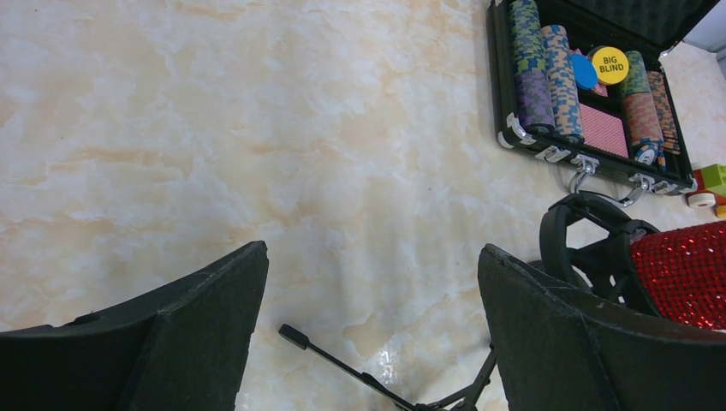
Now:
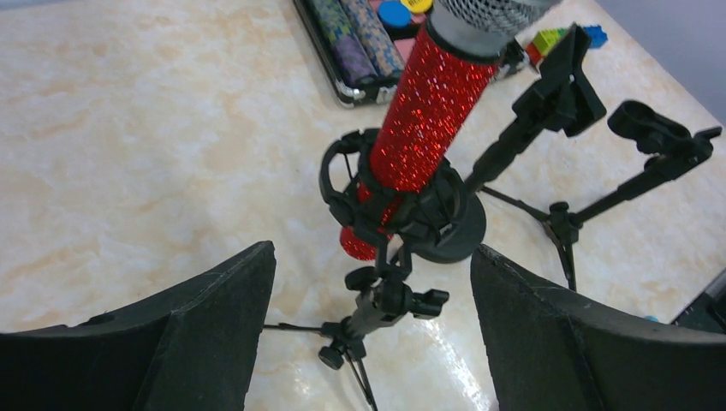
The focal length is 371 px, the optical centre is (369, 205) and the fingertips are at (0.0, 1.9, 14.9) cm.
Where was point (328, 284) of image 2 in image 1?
[416, 338]
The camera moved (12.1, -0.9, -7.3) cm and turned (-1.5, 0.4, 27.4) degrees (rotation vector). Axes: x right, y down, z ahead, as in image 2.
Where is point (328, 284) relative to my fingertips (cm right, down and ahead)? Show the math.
Same point in image 1: (416, 338)
Lens distortion: small
Corrected for the turn = (416, 338) rotated by (1.5, -0.4, -27.4) degrees = (466, 292)
Shift in x = 466 - 328 = 138 px
Pixels from centre = 466 - 369 = 97 px
Depth = (focal length * move right - pixels from centre * move ahead) / shift = (371 * 12.1 - 97 * (-7.3)) / 138 = (4489.1 - (-708.1)) / 138 = 5197.2 / 138 = 37.7 cm
Right of the camera = (x - centre x) * depth / focal length = (328 - 369) * 37.7 / 371 = -4.2 cm
Down from the camera = (y - centre y) * depth / focal length = (284 - 205) * 37.7 / 371 = 8.0 cm
From the fingertips = (right, down, depth) - fingertips = (-4.2, 8.0, 37.7) - (0.0, 1.9, 14.9) = (-4.2, 6.1, 22.8) cm
Between the fingers? no
